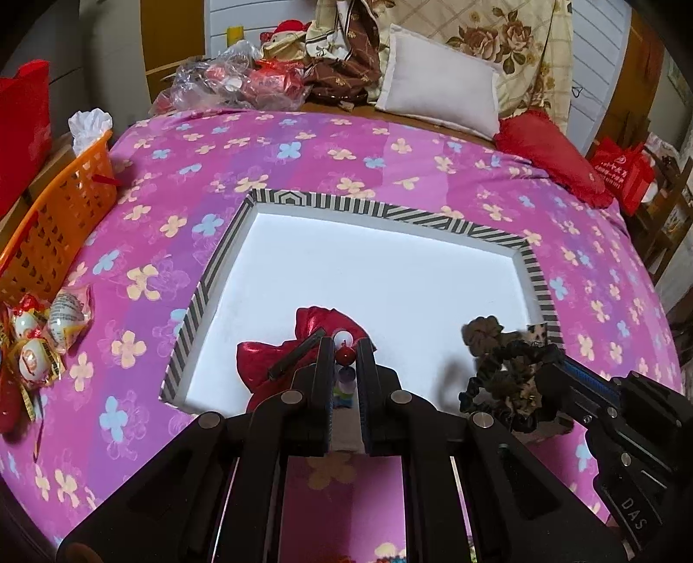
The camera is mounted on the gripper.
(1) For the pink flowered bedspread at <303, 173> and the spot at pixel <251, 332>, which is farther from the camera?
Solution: pink flowered bedspread at <303, 173>
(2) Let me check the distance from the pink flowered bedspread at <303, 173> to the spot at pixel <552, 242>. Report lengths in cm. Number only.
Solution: 41.2
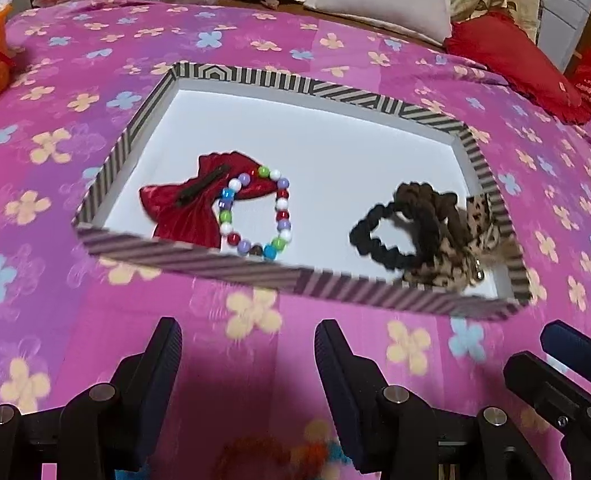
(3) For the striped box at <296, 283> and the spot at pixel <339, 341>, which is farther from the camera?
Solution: striped box at <296, 283>
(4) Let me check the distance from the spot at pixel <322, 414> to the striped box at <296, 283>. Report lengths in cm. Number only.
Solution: 8.1
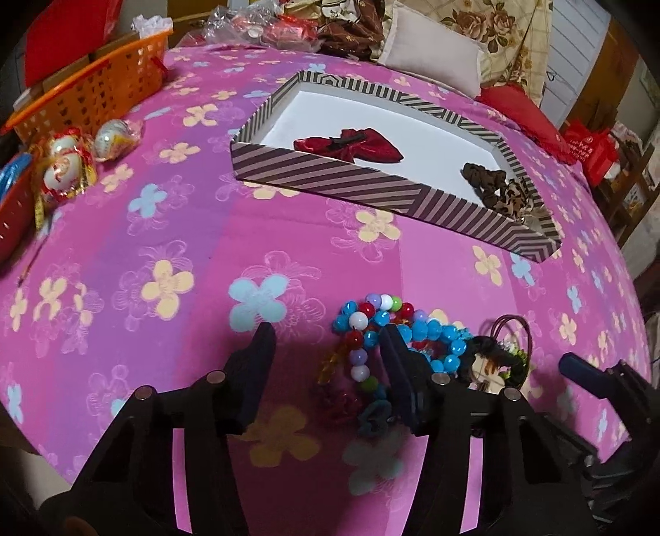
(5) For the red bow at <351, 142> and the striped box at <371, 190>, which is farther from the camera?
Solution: red bow
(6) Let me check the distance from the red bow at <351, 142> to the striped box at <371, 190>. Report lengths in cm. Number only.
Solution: 6.6
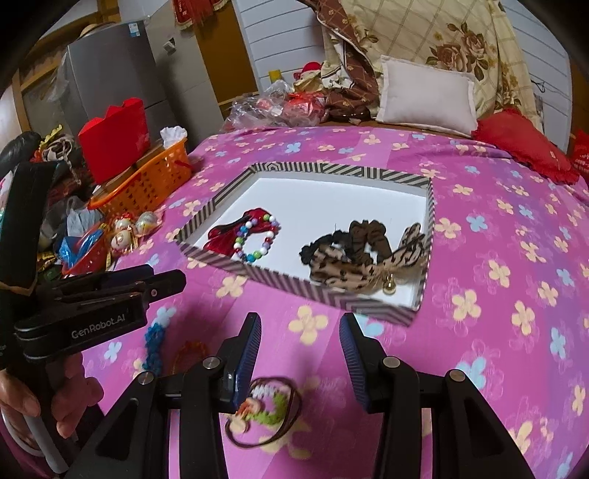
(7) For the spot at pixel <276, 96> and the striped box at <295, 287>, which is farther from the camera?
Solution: spot at pixel <276, 96>
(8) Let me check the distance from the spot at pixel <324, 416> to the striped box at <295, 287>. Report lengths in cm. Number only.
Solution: 12.5
